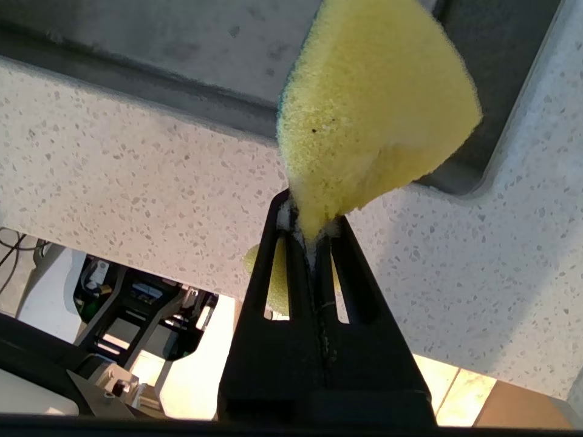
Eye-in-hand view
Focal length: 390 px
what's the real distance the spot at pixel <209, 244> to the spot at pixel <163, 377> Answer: 103.3 cm
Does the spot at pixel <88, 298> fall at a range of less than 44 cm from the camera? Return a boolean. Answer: false
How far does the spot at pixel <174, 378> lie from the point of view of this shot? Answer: 111.1 cm
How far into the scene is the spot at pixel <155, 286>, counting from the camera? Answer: 101.5 cm
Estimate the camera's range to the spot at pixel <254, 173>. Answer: 23.1 cm
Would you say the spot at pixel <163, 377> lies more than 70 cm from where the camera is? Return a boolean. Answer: true
